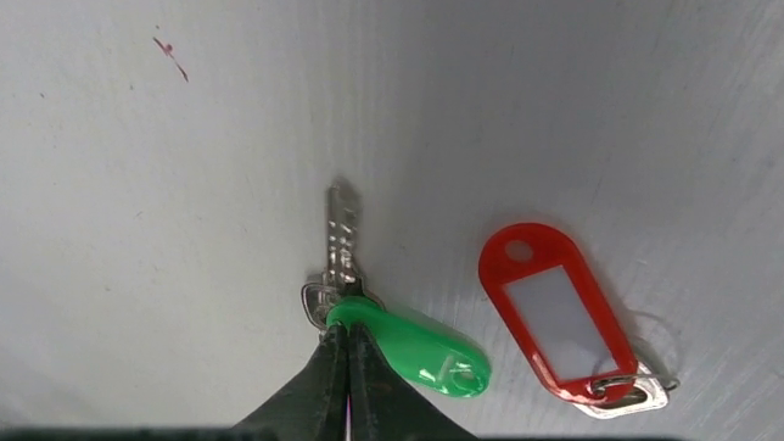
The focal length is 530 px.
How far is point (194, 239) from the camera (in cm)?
16.7
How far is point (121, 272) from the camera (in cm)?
20.0
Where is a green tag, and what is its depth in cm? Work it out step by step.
Pixel: (434, 359)
Edge pixels: (328, 314), (487, 382)
Size in the image = sqrt((487 - 328)^2 + (382 - 314)^2) = 173 px
Physical size: about 4.7 cm
Distance from the camera = focal length * physical size / size in the image = 530 * 4.7 / 173 = 14.4 cm
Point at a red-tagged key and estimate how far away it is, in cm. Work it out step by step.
Pixel: (537, 278)
Edge pixels: (516, 339), (601, 290)
Size in the image = sqrt((601 - 516)^2 + (339 - 290)^2) = 98 px
Physical size: about 2.2 cm
Distance from the camera = focal length * physical size / size in the image = 530 * 2.2 / 98 = 11.9 cm
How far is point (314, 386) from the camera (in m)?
0.095
